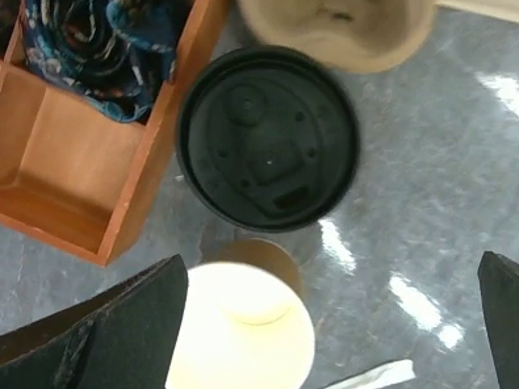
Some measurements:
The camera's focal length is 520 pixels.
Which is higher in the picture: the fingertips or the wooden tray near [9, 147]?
the wooden tray near [9, 147]

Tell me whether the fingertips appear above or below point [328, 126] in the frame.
below

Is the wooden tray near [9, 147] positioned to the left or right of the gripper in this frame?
left

